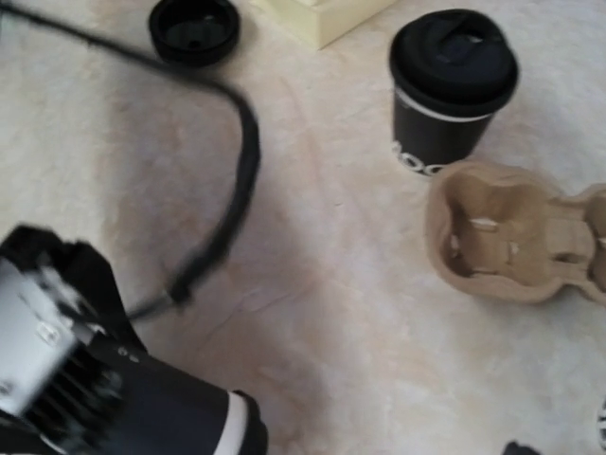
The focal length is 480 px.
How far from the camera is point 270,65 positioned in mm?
454

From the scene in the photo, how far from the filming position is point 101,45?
0.483m

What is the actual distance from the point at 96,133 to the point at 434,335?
345mm

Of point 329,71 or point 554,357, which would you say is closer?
point 554,357

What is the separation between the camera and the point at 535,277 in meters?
0.321

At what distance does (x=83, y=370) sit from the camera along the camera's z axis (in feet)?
0.511

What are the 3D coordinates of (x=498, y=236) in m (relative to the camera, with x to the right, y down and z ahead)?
(0.157, 0.007, 0.363)

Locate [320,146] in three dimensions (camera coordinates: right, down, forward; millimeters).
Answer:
(19, -69, 410)

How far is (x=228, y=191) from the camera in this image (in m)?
0.395

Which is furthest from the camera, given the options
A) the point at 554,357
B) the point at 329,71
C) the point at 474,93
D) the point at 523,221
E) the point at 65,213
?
the point at 329,71

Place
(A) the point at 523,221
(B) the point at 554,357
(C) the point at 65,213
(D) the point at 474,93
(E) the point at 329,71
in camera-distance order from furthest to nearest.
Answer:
1. (E) the point at 329,71
2. (C) the point at 65,213
3. (A) the point at 523,221
4. (B) the point at 554,357
5. (D) the point at 474,93

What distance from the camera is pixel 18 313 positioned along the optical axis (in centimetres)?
19.0

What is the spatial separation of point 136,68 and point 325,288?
297 mm

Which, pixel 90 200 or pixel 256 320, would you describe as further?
pixel 90 200

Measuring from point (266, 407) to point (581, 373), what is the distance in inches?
9.00

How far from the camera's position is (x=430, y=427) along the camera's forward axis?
30.7 cm

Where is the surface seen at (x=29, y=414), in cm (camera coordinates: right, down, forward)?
(-9.2, 6.4, 14.7)

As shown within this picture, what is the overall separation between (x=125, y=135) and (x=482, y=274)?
1.086 ft

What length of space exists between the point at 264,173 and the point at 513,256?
21.0 cm

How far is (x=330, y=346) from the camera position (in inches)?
13.20

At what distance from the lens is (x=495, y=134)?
40.7 centimetres

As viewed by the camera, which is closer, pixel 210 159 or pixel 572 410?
pixel 572 410

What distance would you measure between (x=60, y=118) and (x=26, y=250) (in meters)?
0.274
